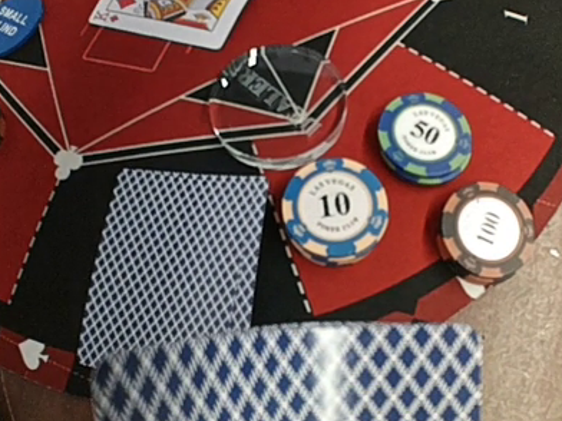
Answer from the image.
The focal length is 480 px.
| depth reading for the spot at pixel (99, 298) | 7.4 inches |
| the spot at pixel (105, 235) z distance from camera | 7.7 inches |
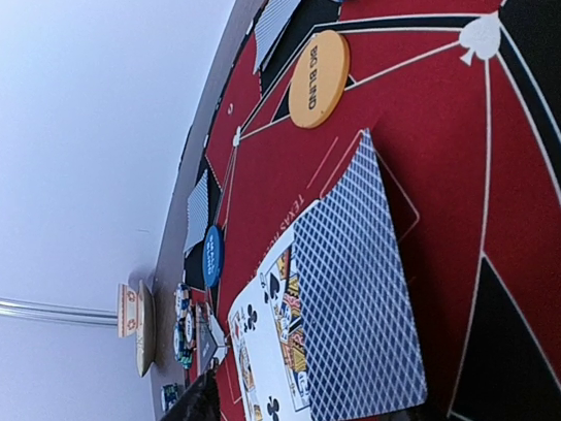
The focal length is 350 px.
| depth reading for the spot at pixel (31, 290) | 25.6 inches |
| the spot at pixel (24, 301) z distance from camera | 26.4 inches |
